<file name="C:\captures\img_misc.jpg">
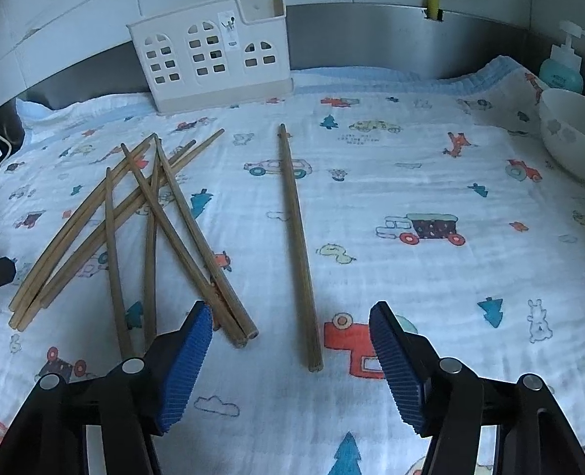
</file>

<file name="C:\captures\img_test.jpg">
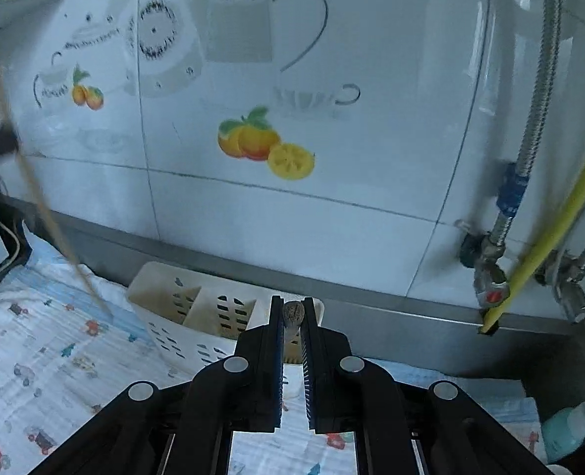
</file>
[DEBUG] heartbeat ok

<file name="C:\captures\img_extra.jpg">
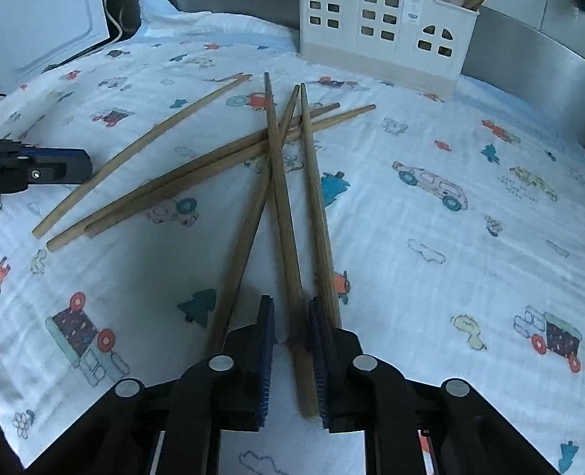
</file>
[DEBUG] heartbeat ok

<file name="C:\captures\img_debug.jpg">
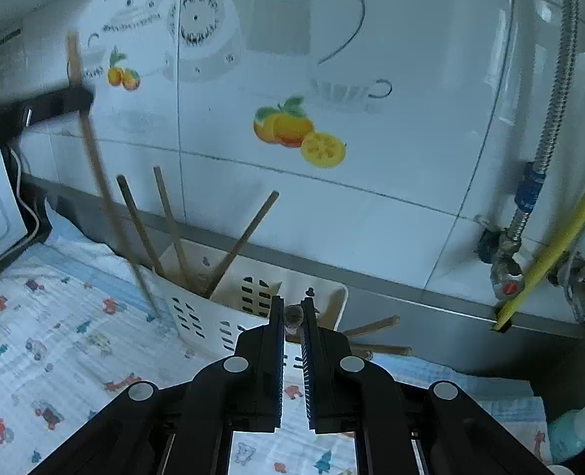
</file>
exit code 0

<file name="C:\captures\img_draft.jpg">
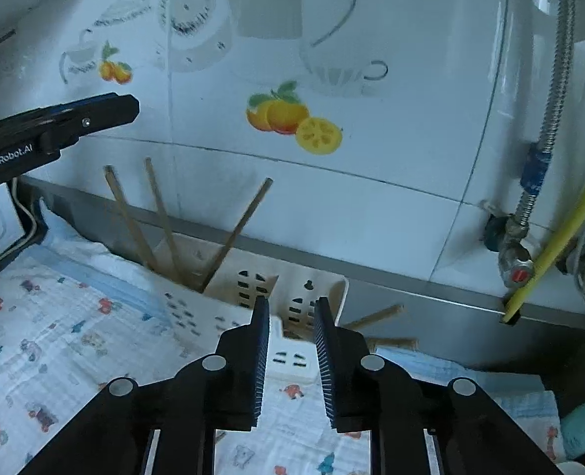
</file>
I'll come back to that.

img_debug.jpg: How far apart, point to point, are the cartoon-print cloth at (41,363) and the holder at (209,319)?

Roughly 28.8 cm

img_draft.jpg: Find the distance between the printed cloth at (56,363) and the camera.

Roughly 29.5 cm

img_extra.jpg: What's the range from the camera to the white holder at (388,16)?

Roughly 23.3 cm

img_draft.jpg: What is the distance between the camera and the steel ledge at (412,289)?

Roughly 32.7 cm

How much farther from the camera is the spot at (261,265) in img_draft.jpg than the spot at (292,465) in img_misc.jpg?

20.9 cm

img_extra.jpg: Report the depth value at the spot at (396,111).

Roughly 24.2 cm

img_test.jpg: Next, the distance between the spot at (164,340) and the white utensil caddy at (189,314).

Roughly 4.3 cm

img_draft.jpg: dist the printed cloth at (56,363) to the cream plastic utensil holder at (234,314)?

Roughly 29.1 cm

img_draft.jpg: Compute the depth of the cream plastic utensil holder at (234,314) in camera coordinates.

Roughly 26.1 cm

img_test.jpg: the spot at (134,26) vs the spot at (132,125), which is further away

The spot at (132,125)

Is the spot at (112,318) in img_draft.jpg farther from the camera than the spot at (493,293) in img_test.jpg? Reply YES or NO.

YES

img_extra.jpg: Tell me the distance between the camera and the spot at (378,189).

Roughly 17.7 cm

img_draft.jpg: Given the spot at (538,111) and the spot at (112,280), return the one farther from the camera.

The spot at (112,280)

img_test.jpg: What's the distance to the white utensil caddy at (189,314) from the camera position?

Roughly 32.7 cm

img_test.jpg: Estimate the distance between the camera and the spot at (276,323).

Roughly 10.3 cm

